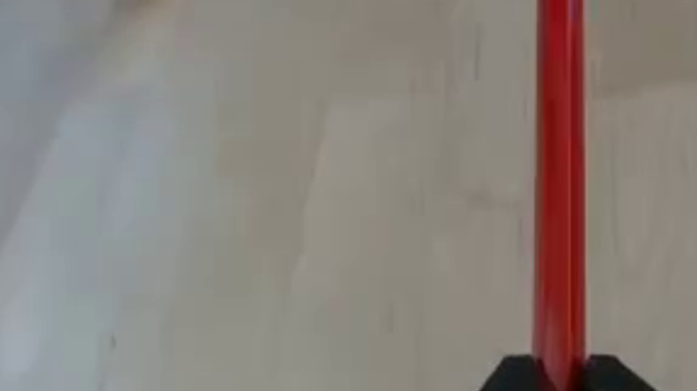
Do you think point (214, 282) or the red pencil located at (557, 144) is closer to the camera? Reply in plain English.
The nearer to the camera, of point (214, 282) and the red pencil located at (557, 144), is the red pencil located at (557, 144).

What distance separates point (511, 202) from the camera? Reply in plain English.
From the lens, point (511, 202) is about 8.9 in away.

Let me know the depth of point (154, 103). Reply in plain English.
In camera coordinates, point (154, 103) has a depth of 13.7 in.

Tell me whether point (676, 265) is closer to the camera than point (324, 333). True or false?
True

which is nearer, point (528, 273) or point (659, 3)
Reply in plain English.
Out of point (528, 273) and point (659, 3), closest to the camera is point (528, 273).

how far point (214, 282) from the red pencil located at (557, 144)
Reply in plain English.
Straight-line distance, point (214, 282) to the red pencil located at (557, 144): 6.9 in.

